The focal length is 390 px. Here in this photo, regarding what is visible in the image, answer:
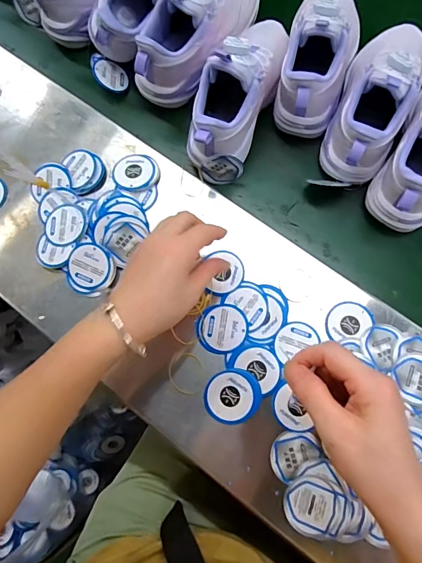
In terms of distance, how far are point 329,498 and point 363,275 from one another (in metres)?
0.225

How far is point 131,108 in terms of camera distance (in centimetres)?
52.2

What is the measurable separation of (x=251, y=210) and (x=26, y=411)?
30.0 centimetres

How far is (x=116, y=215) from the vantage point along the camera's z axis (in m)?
0.428

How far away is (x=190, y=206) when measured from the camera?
1.452 feet

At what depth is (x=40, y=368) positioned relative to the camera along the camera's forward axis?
319 millimetres

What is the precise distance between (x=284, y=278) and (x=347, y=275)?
78 millimetres

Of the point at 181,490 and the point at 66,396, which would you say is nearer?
the point at 66,396

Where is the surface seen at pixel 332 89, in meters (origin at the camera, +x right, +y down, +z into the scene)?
(0.134, -0.212, 0.419)

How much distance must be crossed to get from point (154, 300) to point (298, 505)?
0.754ft

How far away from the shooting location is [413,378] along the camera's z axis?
1.231 feet

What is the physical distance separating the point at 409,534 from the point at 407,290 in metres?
0.261

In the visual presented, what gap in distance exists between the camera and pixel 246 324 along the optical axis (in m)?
0.404

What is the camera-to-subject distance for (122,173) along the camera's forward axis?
45.1cm

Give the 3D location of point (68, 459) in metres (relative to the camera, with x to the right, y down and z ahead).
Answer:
(-0.285, 0.354, 0.819)

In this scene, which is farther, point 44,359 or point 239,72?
point 239,72

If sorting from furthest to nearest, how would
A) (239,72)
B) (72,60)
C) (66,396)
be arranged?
(72,60), (239,72), (66,396)

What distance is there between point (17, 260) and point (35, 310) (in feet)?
0.200

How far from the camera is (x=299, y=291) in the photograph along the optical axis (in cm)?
41.2

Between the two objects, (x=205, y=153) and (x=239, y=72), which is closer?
(x=239, y=72)

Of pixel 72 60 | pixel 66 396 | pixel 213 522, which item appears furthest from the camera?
pixel 72 60

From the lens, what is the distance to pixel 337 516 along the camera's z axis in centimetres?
35.7

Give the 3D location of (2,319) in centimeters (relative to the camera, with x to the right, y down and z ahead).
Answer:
(-43.9, 7.9, 85.3)
